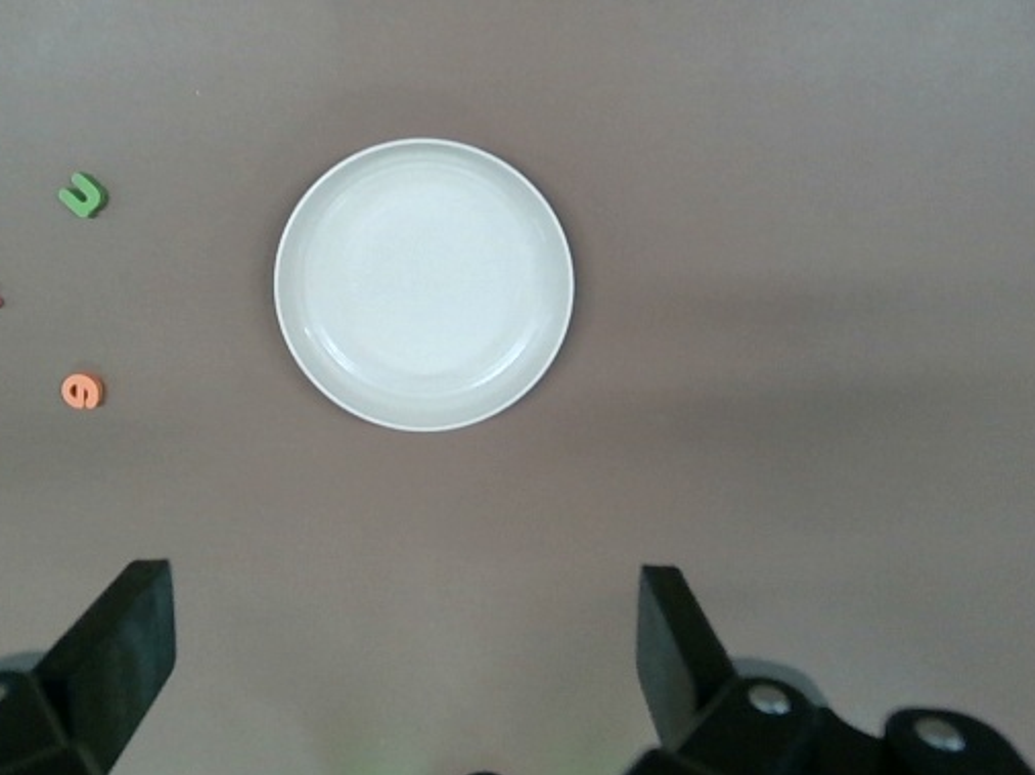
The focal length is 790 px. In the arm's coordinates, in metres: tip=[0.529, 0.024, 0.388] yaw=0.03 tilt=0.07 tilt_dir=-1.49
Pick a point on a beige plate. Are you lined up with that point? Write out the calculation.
Beige plate: pixel (424, 283)
Going straight down, the gripper lands at: (441, 276)
Error right in the picture ≈ -0.011 m
Error up in the picture ≈ -0.005 m
Picture right, in the arm's axes = (cos(yaw), sin(yaw)) = (cos(0.03), sin(0.03)) = (1.000, 0.030)
Picture up, in the arm's axes = (-sin(yaw), cos(yaw)) = (-0.030, 1.000)
Move = error right × picture right + error up × picture up = -0.011 × (1.000, 0.030) + (-0.005) × (-0.030, 1.000) = (-0.011, -0.005) m
New position = tip + move = (0.529, 0.024) + (-0.011, -0.005) = (0.518, 0.019) m
Distance to move = √((-0.011)² + (-0.005)²) = 0.012 m
Lined up (within 0.02 m)? 0.012 < 0.02, so yes
